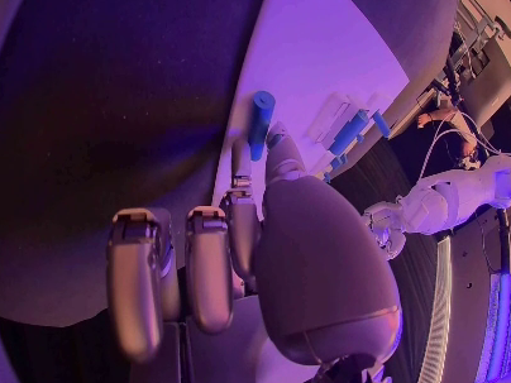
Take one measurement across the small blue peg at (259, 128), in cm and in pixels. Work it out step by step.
Real span: about 5.0 cm
Edges: (255, 161), (265, 91)
Span in the image = sqrt((265 - 255)^2 + (161 - 91)^2) = 71 px
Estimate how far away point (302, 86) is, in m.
0.121
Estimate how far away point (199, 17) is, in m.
0.050
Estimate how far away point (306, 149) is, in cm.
23.1
